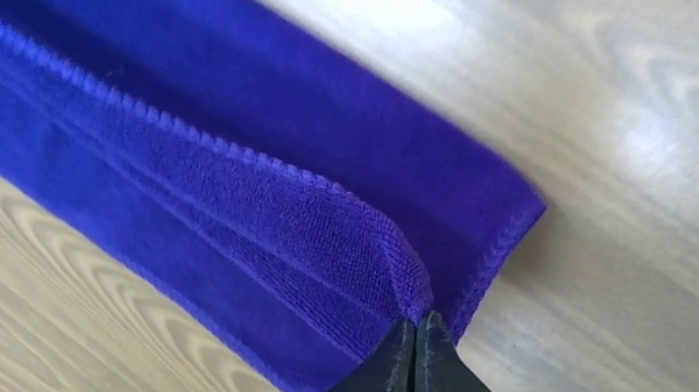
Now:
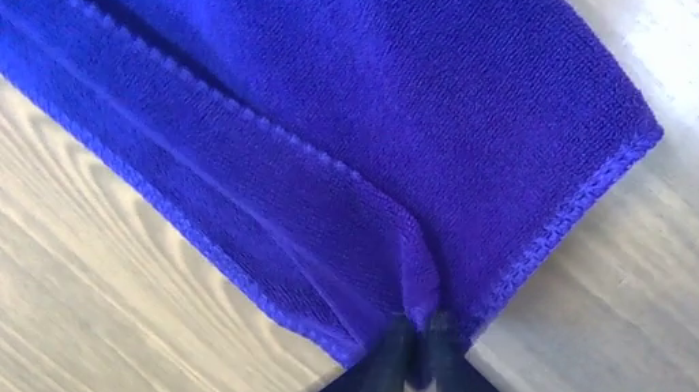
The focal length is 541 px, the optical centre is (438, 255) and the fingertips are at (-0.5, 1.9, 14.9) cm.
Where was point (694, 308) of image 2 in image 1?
[571, 361]
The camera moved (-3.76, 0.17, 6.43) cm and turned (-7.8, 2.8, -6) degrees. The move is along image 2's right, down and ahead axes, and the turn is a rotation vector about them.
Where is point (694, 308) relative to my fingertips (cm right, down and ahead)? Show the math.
In image 1: (571, 361)
Lens distortion: small
With the camera's turn undone = (571, 361) rotated by (7.8, -2.8, 6) degrees = (533, 297)
Parallax in x = 533 - 694 = -161 px
Pixels from centre = 533 - 438 = 95 px
Depth = (focal length · move right - pixels from centre · move ahead) / parallax = (541 · (-3.76) - 95 · 6.43) / (-161) = (-2034.16 - 610.85) / (-161) = -2645.01 / (-161) = 16.4 cm
Right of the camera = (x - centre x) · depth / focal length = (694 - 438) · 16.4 / 541 = 7.8 cm
Down from the camera = (y - centre y) · depth / focal length = (308 - 255) · 16.4 / 541 = 1.6 cm
Offset = (right, down, depth) - fingertips = (7.8, 1.6, 16.4) - (-0.5, 1.9, 14.9) = (8.3, -0.3, 1.5) cm
Between the fingers? no
